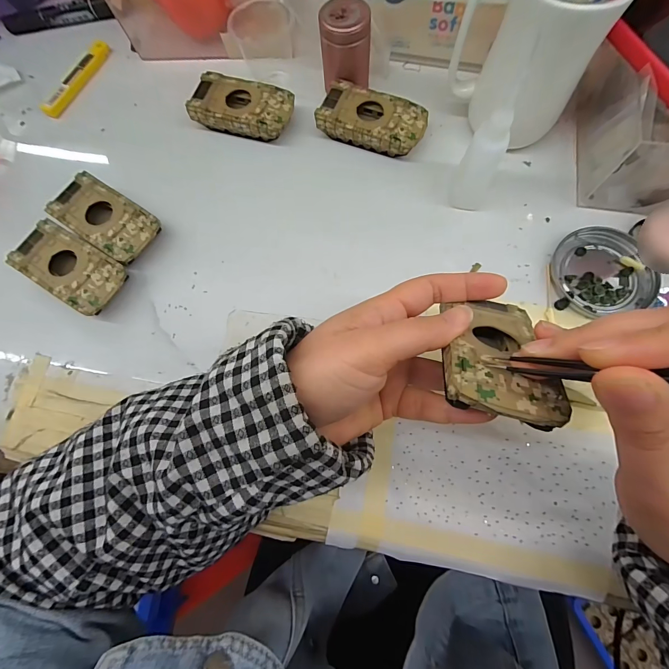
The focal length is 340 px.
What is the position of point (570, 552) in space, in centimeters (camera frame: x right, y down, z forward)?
(15.6, 14.4, 22.7)

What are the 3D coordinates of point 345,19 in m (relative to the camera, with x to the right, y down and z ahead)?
(0.010, -0.265, 0.289)

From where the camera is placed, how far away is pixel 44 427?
0.272 meters

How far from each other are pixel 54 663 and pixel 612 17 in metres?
0.506

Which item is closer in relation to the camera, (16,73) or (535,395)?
(535,395)

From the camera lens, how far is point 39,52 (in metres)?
0.392

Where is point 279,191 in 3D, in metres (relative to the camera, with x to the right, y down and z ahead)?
(-0.052, -0.136, 0.324)

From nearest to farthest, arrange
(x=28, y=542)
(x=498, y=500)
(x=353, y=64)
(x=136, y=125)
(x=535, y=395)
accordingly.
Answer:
(x=535, y=395), (x=28, y=542), (x=498, y=500), (x=353, y=64), (x=136, y=125)

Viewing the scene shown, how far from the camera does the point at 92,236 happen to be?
28.9 cm

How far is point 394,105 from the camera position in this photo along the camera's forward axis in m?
0.312

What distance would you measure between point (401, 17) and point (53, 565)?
0.484m

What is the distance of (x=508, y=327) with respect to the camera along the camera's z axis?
0.622 ft

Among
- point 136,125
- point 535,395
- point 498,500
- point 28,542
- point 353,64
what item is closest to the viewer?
point 535,395

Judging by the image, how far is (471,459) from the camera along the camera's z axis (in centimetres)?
24.8

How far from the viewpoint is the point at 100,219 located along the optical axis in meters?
0.294

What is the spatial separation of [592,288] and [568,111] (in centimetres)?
18.8

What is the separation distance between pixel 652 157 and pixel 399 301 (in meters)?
0.233

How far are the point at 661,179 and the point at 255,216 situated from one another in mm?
328

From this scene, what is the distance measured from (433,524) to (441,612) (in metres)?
0.154

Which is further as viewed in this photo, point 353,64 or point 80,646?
point 353,64

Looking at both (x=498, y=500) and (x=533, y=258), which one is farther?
(x=533, y=258)

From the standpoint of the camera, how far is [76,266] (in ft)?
0.924

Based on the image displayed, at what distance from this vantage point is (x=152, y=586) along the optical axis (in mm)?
203
